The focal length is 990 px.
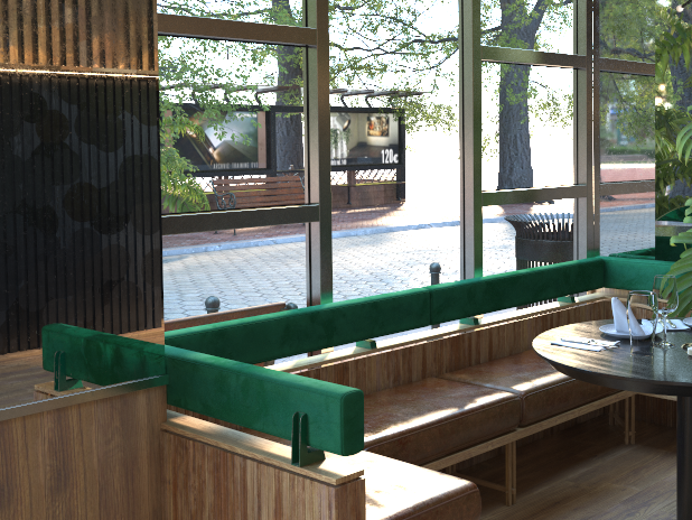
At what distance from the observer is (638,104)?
509 centimetres

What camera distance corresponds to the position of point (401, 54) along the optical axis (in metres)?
4.33

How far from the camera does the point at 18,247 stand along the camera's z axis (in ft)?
9.08

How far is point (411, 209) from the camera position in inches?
175

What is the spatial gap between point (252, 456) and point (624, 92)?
3248mm

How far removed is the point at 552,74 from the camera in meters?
5.12

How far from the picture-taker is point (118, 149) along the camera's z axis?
2943 millimetres

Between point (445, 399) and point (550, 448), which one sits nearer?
point (445, 399)

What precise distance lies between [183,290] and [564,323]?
2.17 meters

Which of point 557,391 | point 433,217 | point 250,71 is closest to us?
point 250,71

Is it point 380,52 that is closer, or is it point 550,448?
point 380,52

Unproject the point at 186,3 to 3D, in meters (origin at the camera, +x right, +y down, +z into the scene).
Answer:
(-0.57, -0.92, 3.57)

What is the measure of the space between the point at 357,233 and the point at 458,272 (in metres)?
0.70

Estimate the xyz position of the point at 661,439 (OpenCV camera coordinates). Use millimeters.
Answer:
(1547, 882, 4830)

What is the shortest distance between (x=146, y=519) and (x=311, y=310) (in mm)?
1028

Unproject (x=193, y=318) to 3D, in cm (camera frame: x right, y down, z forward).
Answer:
(-55, 21, 370)

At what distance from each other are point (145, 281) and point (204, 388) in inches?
14.4

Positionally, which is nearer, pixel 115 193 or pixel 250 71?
pixel 115 193

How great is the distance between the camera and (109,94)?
291cm

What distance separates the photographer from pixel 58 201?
2.83 m

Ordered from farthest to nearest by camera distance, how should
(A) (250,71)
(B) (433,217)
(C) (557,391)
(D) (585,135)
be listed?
(D) (585,135)
(B) (433,217)
(C) (557,391)
(A) (250,71)

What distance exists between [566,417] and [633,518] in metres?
0.51

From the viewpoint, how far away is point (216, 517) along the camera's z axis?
294 cm
